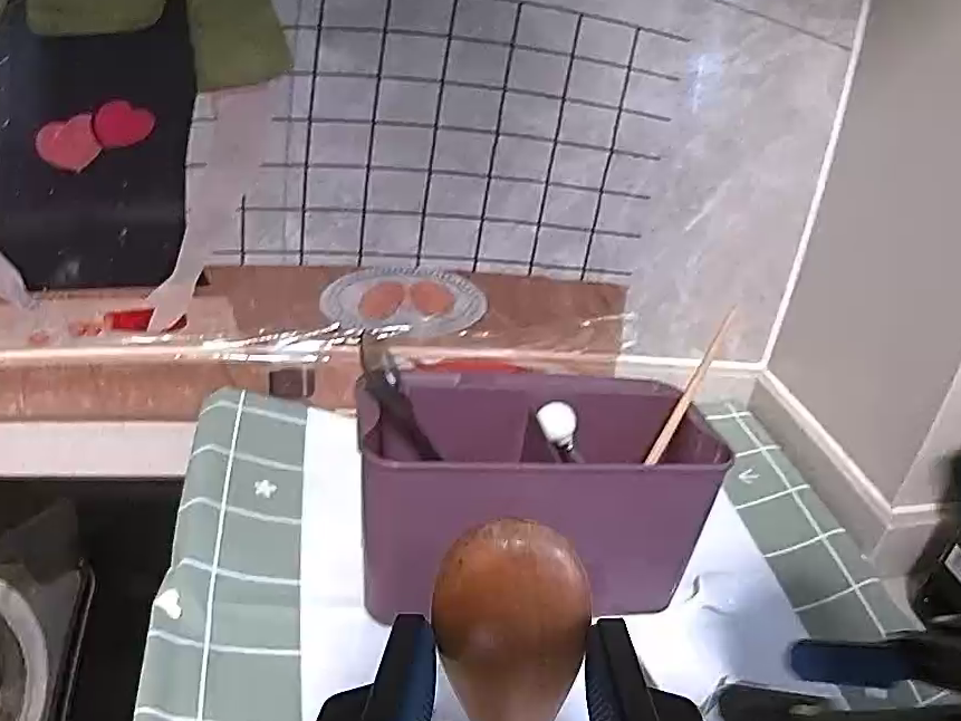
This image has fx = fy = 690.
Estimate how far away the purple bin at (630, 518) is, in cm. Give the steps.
Physical size ≈ 17.9 cm
Edges: (363, 497), (719, 488)
Size in the image = √((719 − 363)² + (497 − 488)²) = 356 px
Distance from the camera = focal length × physical size / size in the image = 690 × 17.9 / 356 = 34.7 cm
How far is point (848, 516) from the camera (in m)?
0.456
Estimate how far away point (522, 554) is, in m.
0.124
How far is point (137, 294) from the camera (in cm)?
42.4
